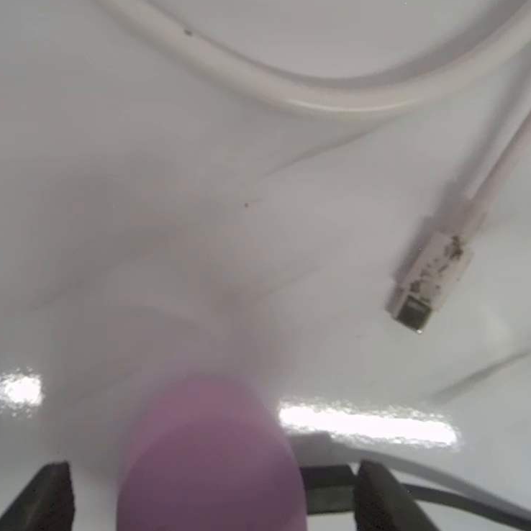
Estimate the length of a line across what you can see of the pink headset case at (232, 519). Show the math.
Actual span ~ 3.6 cm
Edge pixels: (116, 519), (306, 519)
Span in the image = 306 - 116 = 190 px
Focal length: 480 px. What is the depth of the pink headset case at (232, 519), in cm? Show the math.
Depth = focal length * actual span / span in the image = 480 * 3.6 / 190 = 9.1 cm
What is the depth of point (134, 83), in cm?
10.8
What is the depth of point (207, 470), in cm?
9.3
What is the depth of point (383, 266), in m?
0.120
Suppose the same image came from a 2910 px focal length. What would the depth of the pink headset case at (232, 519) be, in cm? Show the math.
Depth = focal length * actual span / span in the image = 2910 * 3.6 / 190 = 55.1 cm
